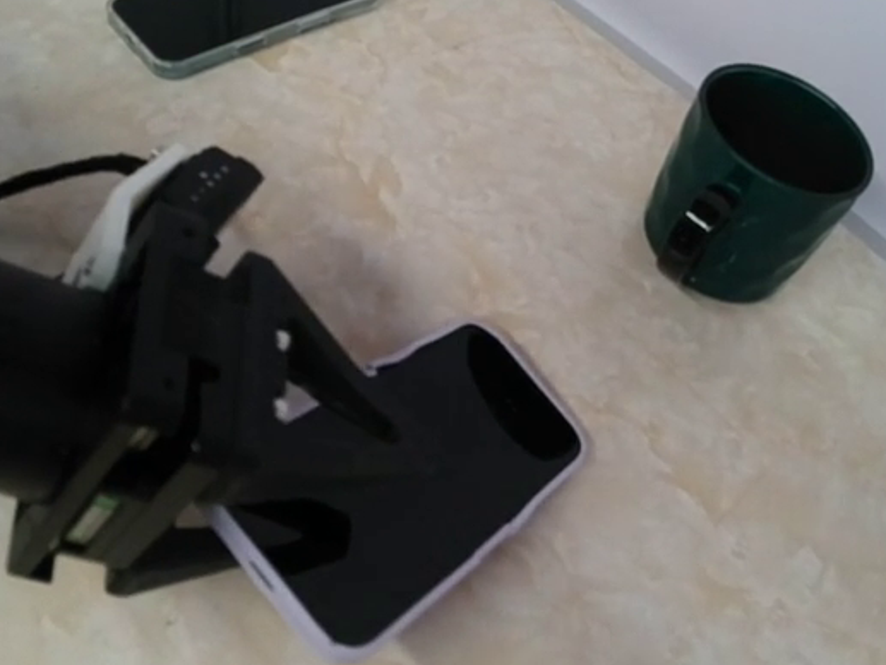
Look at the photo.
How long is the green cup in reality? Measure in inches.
Somewhere around 4.5 inches.
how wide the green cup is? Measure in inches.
Just about 3.2 inches.
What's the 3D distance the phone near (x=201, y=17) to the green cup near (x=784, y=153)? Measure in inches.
Roughly 12.4 inches.
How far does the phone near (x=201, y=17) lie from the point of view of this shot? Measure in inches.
It's roughly 17.6 inches from the lens.
